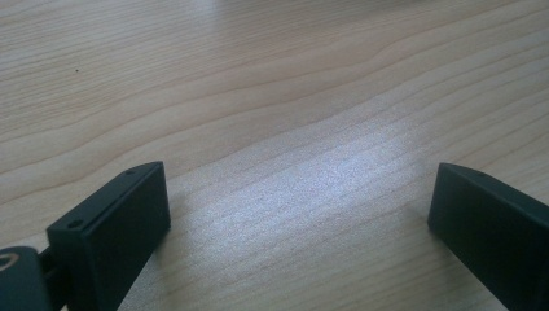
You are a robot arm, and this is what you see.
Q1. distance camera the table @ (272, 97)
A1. 12.3 centimeters

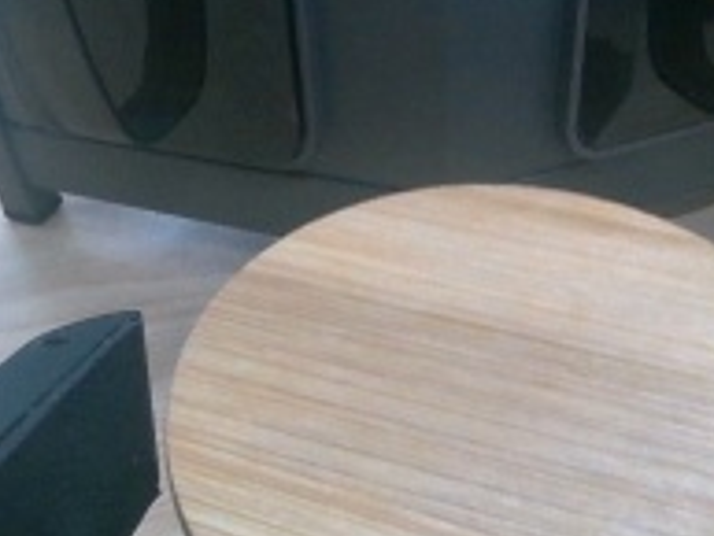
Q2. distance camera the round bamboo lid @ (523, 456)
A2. 7.0 centimeters

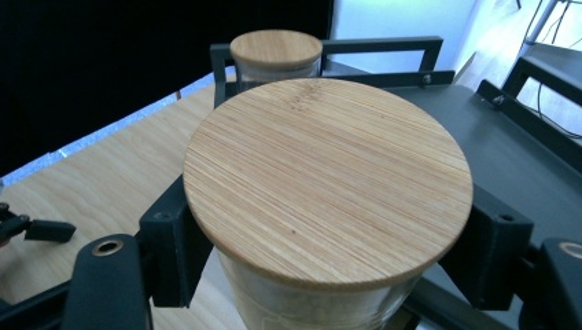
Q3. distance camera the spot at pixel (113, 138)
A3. 47.7 centimeters

